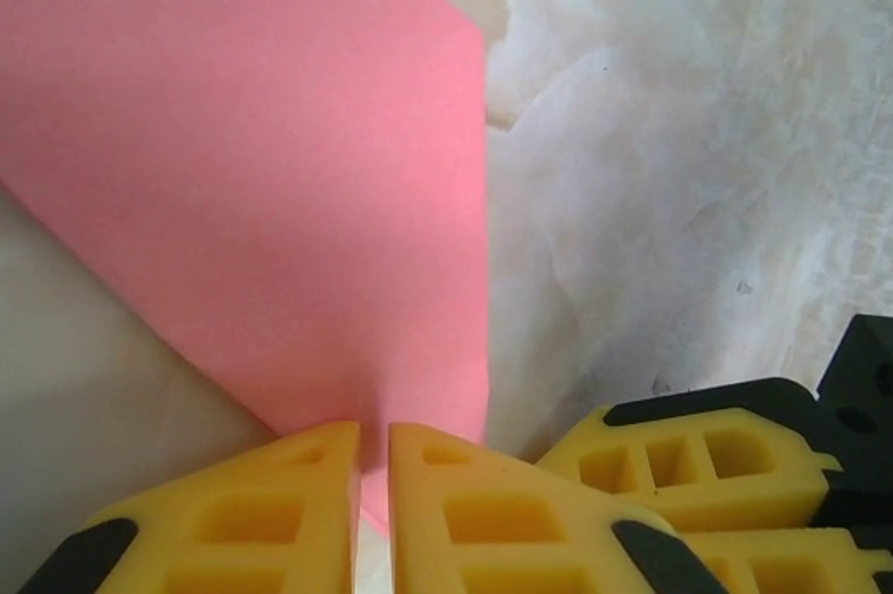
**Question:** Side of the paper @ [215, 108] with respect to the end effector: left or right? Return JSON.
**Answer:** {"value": "left"}

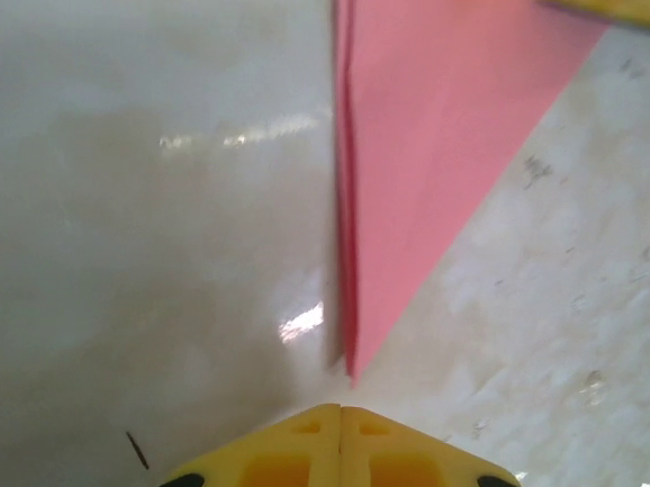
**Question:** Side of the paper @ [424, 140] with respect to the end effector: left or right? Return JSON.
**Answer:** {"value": "right"}

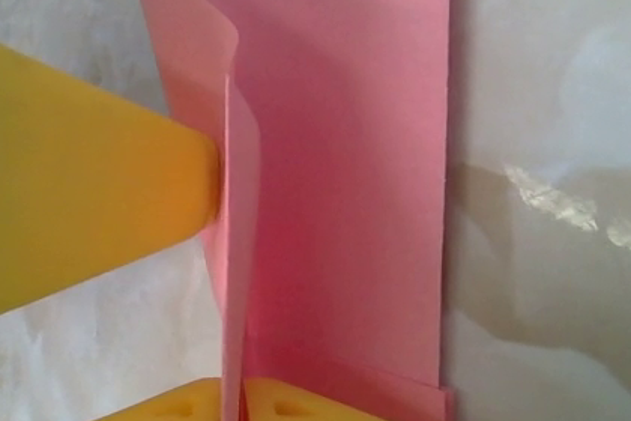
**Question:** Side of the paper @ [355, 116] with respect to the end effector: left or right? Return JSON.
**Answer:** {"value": "right"}

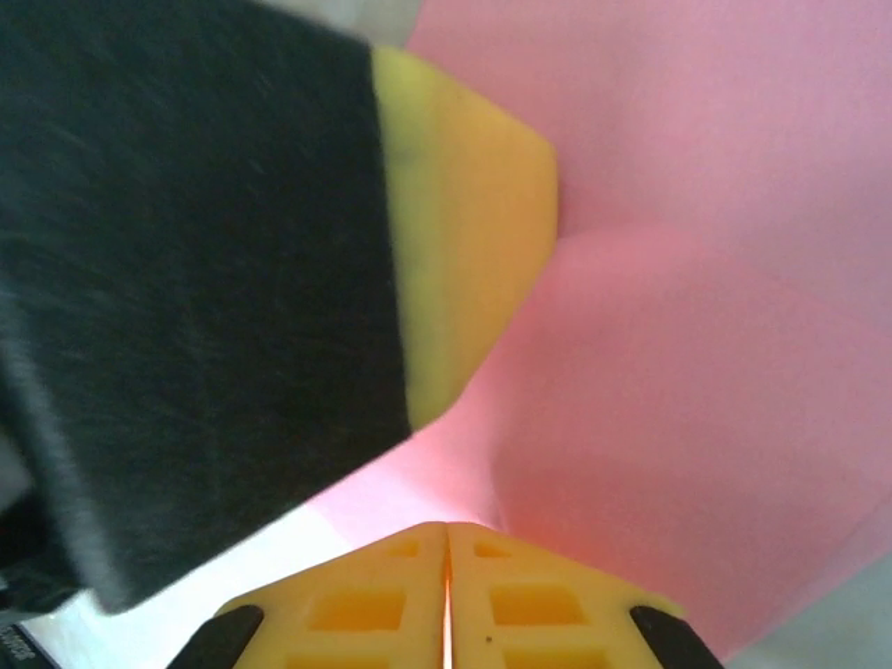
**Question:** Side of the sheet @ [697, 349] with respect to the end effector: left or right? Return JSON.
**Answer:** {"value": "right"}

